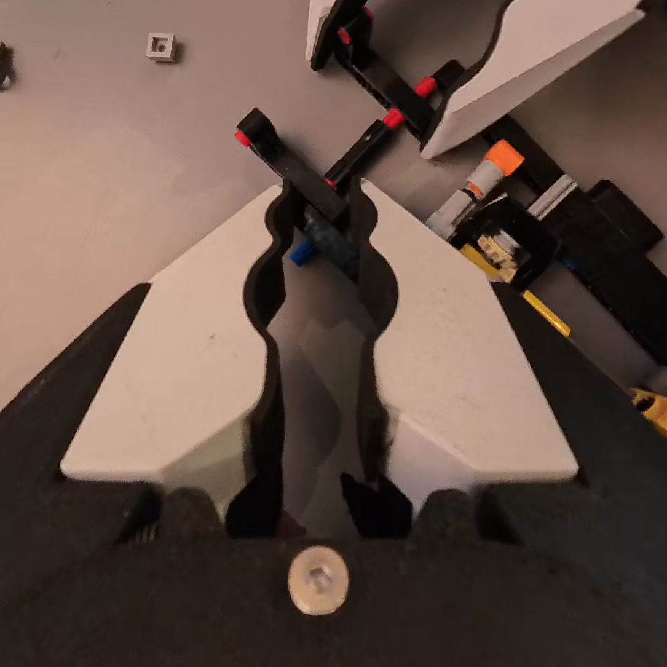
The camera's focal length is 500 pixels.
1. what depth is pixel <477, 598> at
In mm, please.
55 millimeters
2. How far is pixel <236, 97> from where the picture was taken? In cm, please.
14.6 centimeters
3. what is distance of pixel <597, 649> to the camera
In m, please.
0.052 meters
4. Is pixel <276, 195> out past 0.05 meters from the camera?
yes
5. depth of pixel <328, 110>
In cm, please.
14.6 centimeters
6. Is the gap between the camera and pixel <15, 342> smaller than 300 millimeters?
yes
